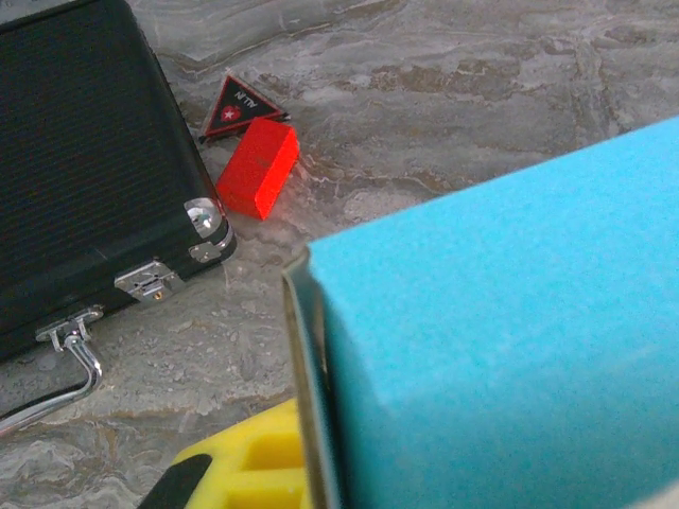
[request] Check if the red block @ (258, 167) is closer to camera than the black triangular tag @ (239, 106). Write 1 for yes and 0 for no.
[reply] 1
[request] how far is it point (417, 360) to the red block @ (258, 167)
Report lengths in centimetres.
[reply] 22.9 centimetres.
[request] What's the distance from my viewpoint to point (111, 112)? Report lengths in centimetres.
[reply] 24.1 centimetres.
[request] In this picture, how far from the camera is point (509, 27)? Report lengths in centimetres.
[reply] 35.1 centimetres.
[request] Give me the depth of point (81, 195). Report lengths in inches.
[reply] 8.7 inches.
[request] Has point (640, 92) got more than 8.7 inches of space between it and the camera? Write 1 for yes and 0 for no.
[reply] 1
